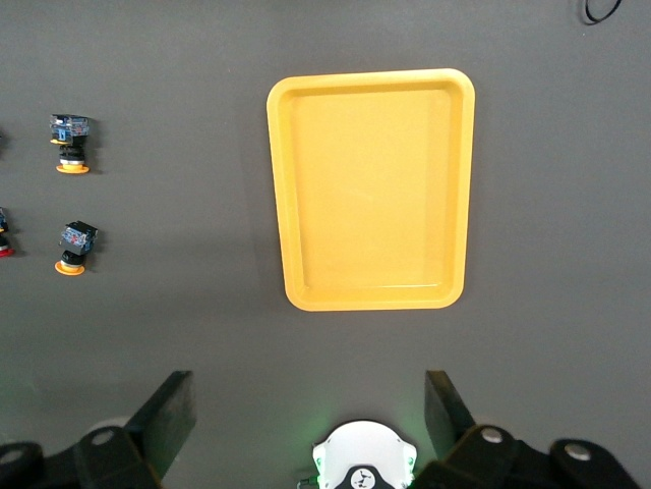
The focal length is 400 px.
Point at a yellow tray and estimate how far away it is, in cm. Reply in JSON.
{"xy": [372, 188], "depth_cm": 56.1}
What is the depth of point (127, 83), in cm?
53.4
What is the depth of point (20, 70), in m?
0.538
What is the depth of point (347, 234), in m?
0.587
